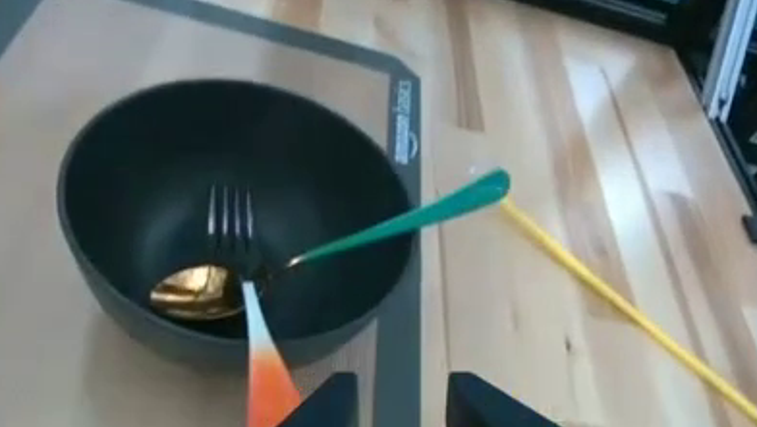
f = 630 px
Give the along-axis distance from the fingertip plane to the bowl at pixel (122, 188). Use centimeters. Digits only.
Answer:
19.7
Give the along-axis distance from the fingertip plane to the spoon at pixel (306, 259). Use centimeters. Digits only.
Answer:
20.4
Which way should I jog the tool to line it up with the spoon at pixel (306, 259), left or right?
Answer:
left
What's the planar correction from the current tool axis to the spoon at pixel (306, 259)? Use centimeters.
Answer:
3.3 left; 3.5 down
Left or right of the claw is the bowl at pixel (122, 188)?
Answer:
left
